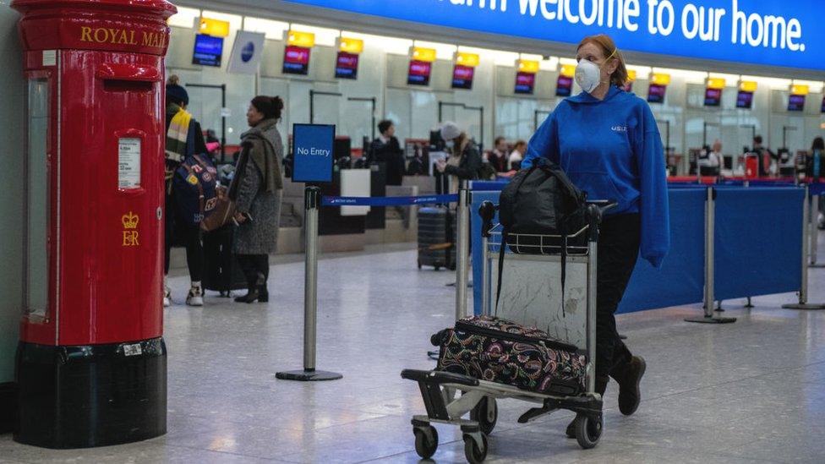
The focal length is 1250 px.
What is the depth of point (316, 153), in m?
7.152
